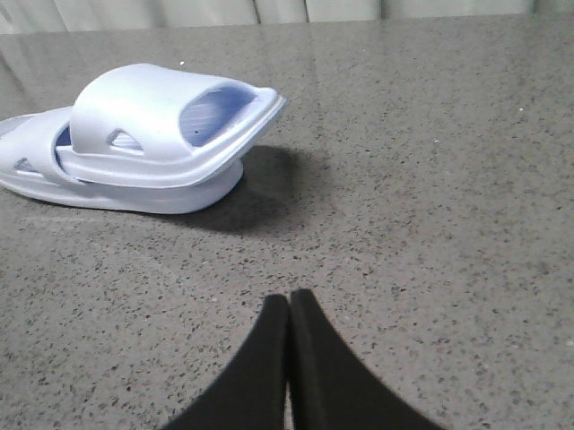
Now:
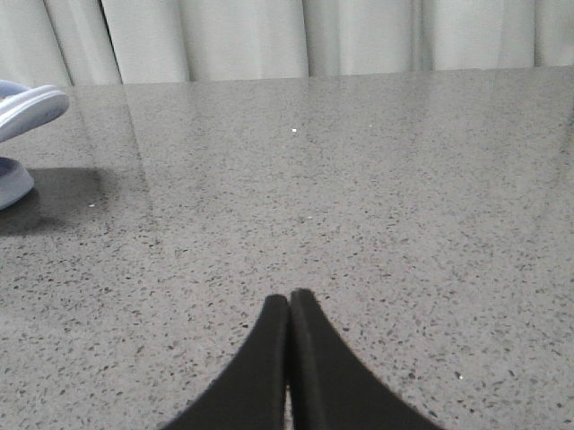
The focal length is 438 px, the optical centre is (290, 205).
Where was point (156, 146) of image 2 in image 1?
[354, 123]
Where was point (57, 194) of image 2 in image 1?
[264, 183]
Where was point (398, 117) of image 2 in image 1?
out of view
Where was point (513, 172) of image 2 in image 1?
out of view
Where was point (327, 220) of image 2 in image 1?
out of view
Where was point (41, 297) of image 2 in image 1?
hidden
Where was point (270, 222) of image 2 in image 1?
[501, 264]
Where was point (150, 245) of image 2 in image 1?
[363, 273]
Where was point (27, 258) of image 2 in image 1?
[247, 266]
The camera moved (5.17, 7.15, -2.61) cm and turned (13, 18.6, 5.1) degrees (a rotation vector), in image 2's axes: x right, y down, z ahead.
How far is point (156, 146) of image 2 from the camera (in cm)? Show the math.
Same point in image 1: (354, 123)
Lens distortion: small
Without the rotation = (354, 123) rotated by (-13, -18.6, -5.1) degrees = (207, 225)
Parallax in y = 225 - 146 = 79 px
Pixels from centre = 225 - 205 = 20 px
Depth = (focal length * move down - pixels from centre * move ahead) / parallax = (438 * 7.15 - 20 * (-2.61)) / 79 = (3131.7 - (-52.2)) / 79 = 3183.9 / 79 = 40.3 cm
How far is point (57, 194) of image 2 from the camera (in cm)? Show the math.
Same point in image 1: (264, 183)
Lens distortion: small
Without the rotation = (264, 183) rotated by (-13, -18.6, -5.1) degrees = (114, 296)
Parallax in y = 296 - 194 = 102 px
Pixels from centre = 296 - 205 = 91 px
Depth = (focal length * move down - pixels from centre * move ahead) / parallax = (438 * 7.15 - 91 * (-2.61)) / 102 = (3131.7 - (-237.51)) / 102 = 3369.21 / 102 = 33.0 cm
